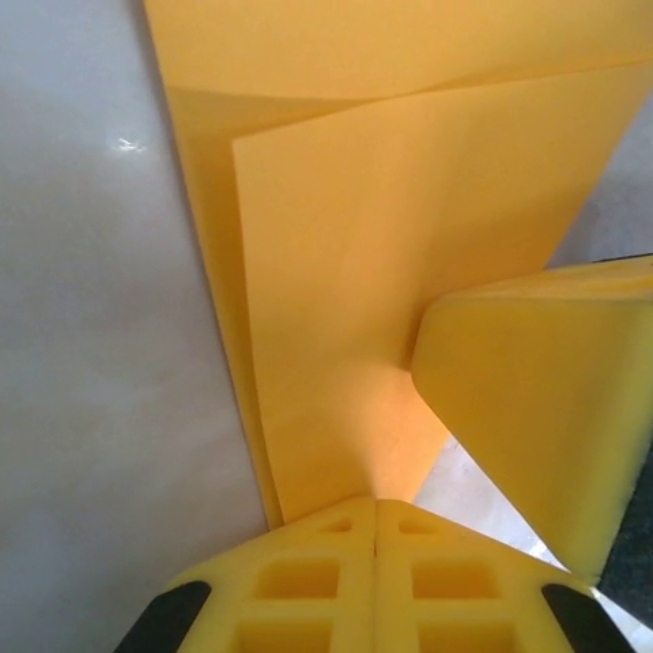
Along the direction of approach, how far does the orange paper sheet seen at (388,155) lie ahead of the tips? -> about 0.008 metres
Move the jaws to point at the orange paper sheet: how far each way? -> 0.001 metres to the right / 0.061 metres up
